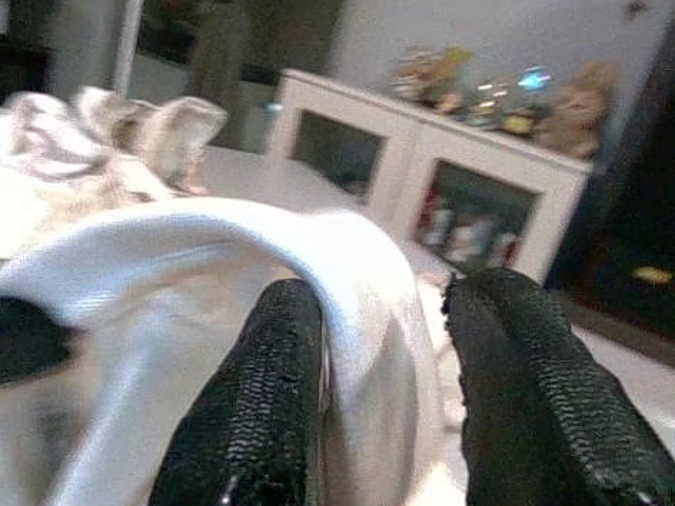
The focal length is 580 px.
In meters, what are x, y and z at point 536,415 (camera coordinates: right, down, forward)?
(0.023, 0.018, 0.065)

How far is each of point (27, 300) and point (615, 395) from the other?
5.11 inches

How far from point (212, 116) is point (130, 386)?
21.19 inches

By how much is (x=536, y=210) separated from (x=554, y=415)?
1160 millimetres

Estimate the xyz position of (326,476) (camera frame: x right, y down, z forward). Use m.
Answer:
(-0.002, 0.036, 0.092)

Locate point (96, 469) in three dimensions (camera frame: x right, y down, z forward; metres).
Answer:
(-0.058, 0.052, 0.139)

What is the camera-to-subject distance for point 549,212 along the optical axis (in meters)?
1.141

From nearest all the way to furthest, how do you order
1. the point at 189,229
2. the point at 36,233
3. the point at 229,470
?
the point at 229,470 → the point at 189,229 → the point at 36,233

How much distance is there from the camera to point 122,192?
1.841 feet

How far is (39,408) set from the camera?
15.5 centimetres

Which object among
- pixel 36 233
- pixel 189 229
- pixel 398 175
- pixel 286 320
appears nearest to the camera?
pixel 286 320

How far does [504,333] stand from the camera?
0.250ft

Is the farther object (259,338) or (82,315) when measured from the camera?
(82,315)

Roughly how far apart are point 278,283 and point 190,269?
2.7cm

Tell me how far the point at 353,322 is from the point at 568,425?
38mm

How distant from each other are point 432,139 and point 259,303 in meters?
1.175

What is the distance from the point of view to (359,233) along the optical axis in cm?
11.3

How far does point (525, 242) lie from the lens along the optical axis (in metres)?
1.174

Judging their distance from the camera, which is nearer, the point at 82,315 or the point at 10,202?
the point at 82,315

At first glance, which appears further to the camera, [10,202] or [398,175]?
[398,175]

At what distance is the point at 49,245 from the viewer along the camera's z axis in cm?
12.7

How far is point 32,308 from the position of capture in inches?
5.50

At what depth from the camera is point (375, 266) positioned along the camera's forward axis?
0.349 ft
